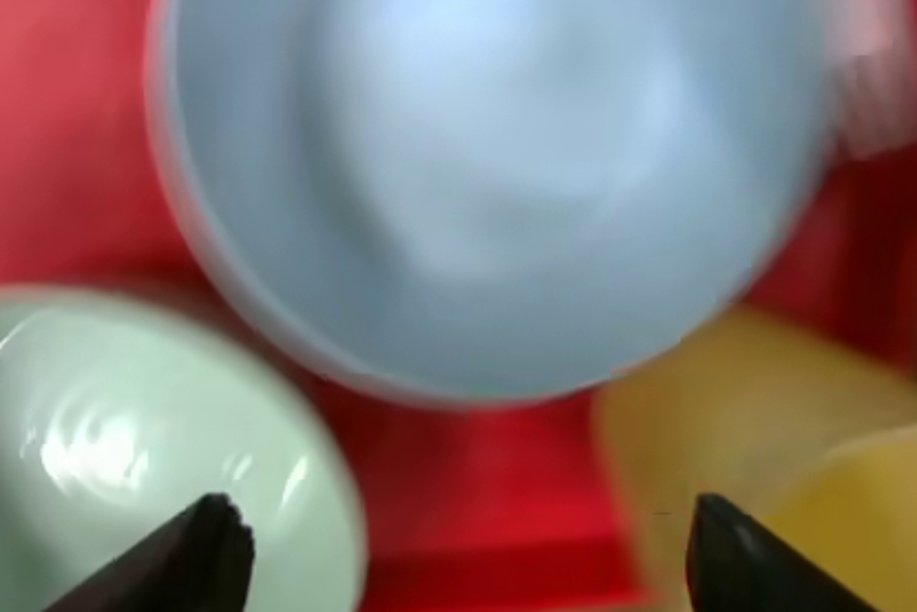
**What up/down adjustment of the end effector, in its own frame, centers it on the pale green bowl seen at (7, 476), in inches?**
The gripper's vertical error to the pale green bowl seen at (7, 476), expressed in its own frame, is 2.2 inches down.

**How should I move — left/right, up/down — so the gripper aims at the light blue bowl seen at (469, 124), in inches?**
Roughly 0.0 inches right and 1.2 inches up.

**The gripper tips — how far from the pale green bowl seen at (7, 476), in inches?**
The pale green bowl seen at (7, 476) is 5.9 inches away.

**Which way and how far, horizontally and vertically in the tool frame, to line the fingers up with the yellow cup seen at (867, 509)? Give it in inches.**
The alignment correction needed for the yellow cup seen at (867, 509) in the gripper's own frame is 3.3 inches right and 1.5 inches down.

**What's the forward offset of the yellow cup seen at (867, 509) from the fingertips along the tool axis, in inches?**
That'd be 1.7 inches.

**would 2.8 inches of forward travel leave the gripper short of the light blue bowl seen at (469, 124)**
yes

